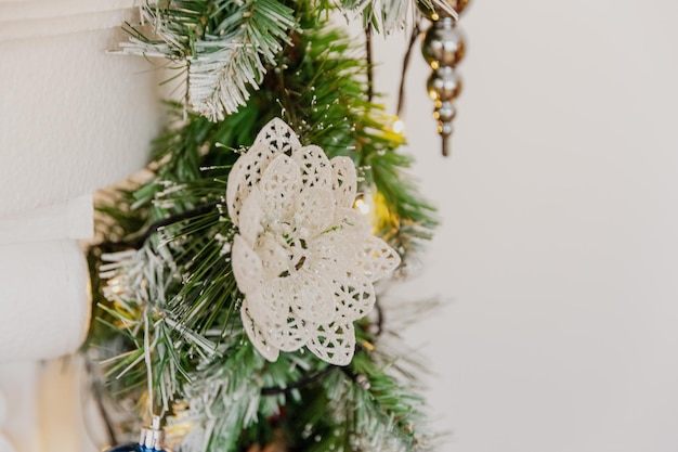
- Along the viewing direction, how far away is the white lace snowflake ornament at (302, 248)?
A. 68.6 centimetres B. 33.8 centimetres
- A.
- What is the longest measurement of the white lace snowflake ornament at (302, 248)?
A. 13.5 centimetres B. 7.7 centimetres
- A.
